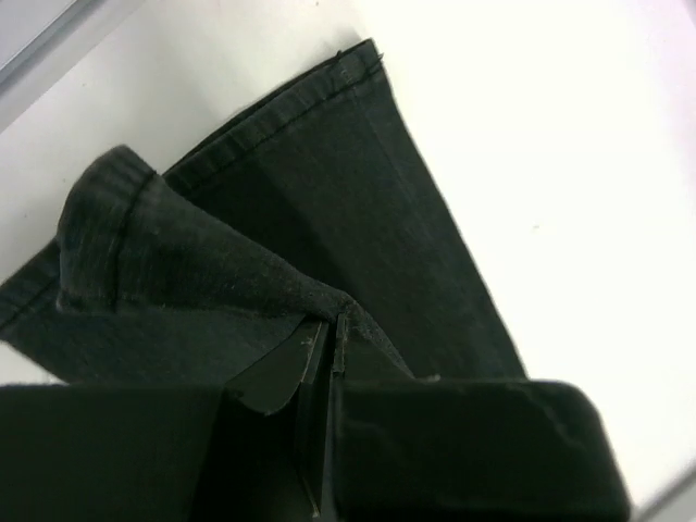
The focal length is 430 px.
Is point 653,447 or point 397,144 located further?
point 653,447

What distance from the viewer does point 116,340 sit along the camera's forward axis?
235 millimetres

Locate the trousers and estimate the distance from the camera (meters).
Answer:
(272,216), 0.237 meters

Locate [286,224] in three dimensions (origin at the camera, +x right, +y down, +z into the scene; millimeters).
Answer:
(-33, -21, 239)

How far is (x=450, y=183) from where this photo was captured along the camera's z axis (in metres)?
0.248

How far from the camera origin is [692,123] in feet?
0.862

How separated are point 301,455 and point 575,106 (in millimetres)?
265

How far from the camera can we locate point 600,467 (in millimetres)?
30

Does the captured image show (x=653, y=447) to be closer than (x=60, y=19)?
No

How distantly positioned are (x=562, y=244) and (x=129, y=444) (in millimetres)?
281

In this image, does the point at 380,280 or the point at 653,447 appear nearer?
the point at 380,280

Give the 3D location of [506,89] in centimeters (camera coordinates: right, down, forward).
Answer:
(9.2, -9.8, 24.2)

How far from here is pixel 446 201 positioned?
0.817ft

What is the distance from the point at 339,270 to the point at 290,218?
0.041 metres

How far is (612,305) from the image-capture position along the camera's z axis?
0.278m

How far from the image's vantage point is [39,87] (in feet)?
0.703

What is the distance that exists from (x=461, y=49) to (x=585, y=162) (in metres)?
0.103

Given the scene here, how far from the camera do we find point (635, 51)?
0.816 feet
